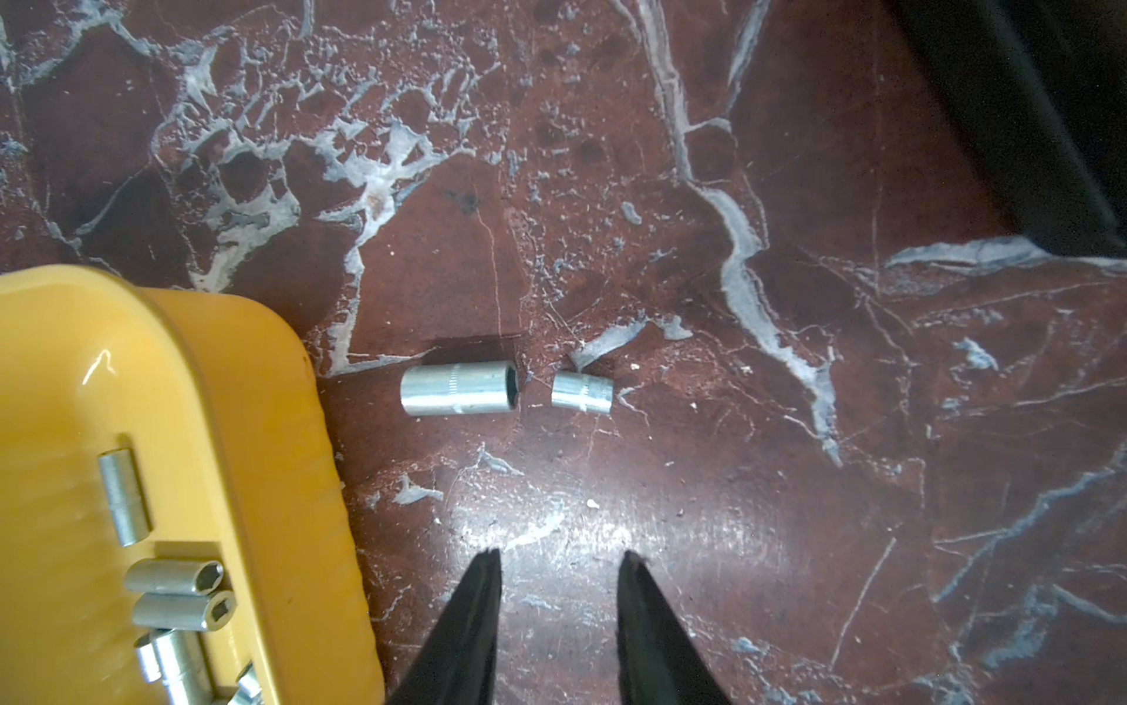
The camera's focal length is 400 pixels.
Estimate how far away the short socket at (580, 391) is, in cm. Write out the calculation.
Physical span ≈ 2.5 cm
Edges: (552, 387), (613, 397)
Span in pixels = √((613 - 552)² + (397 - 387)²) = 62 px
Distance = focal length × physical span / span in pixels = 400 × 2.5 / 62 = 16.1 cm
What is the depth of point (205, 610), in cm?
19.8
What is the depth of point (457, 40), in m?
0.16
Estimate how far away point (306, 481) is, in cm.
16.5
